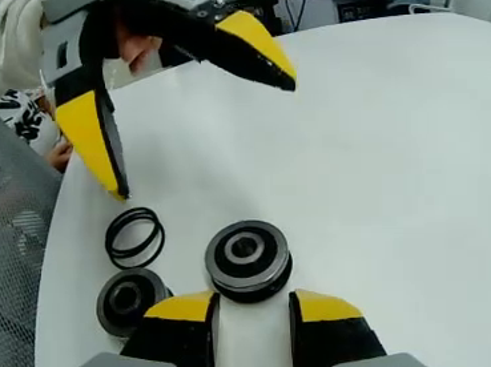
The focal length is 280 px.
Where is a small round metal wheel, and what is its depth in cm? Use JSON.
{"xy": [249, 258], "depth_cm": 12.6}
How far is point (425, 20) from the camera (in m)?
0.606
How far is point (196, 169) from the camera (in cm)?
23.2
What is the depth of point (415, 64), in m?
0.335
